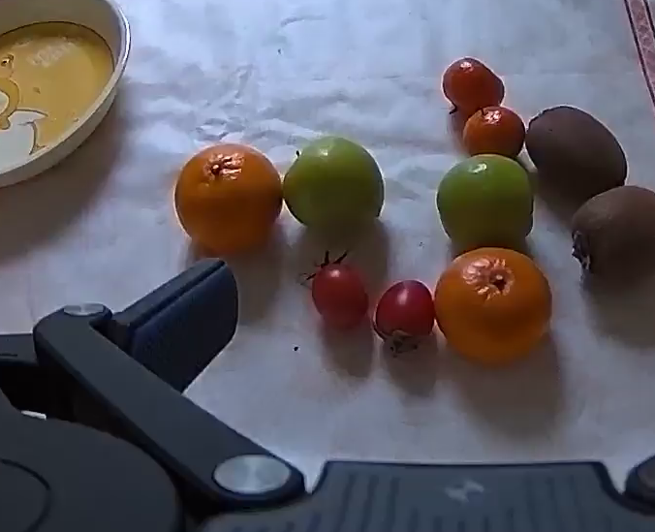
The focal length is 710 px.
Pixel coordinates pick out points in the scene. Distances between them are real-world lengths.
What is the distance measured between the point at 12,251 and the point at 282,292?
0.179 m

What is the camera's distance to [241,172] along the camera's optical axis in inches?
15.42

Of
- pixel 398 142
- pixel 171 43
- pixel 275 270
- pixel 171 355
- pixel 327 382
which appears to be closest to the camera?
pixel 171 355

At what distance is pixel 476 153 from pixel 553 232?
0.066 meters

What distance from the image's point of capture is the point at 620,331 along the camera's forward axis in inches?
14.29

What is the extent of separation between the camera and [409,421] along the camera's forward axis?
0.355 meters

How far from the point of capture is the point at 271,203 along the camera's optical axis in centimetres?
39.6

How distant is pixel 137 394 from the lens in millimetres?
78

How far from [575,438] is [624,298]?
0.086 m

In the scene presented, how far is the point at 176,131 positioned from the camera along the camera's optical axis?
18.46 inches

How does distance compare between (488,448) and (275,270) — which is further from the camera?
(275,270)

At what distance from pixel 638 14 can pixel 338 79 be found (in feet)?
0.743

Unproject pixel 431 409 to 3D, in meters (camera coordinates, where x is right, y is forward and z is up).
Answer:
(0.049, 0.356, -0.073)

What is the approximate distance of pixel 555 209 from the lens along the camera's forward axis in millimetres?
407

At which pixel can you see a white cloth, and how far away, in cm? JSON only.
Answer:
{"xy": [355, 51], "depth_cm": 49.2}

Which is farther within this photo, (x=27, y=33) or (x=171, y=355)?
(x=27, y=33)

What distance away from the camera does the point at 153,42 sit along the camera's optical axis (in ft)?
1.702

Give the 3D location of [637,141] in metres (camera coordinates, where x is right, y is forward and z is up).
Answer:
(0.196, 0.425, 0.075)
